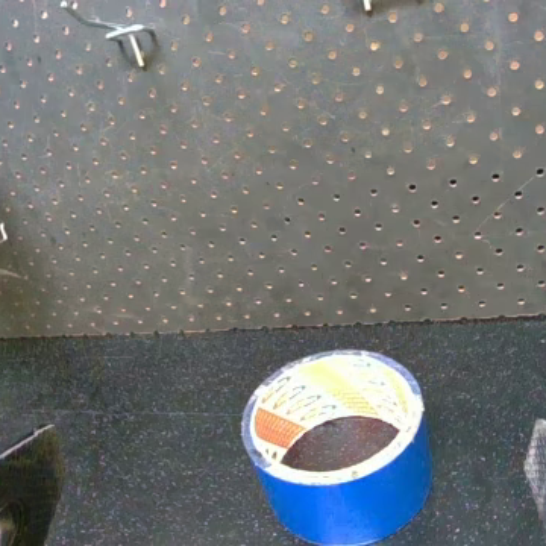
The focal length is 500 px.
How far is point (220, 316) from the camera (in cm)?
41.7
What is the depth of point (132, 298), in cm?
43.2
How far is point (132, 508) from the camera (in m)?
0.285
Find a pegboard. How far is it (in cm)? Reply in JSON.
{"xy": [492, 158], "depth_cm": 30.7}
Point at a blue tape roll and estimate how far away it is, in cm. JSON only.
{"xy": [340, 507], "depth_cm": 21.8}
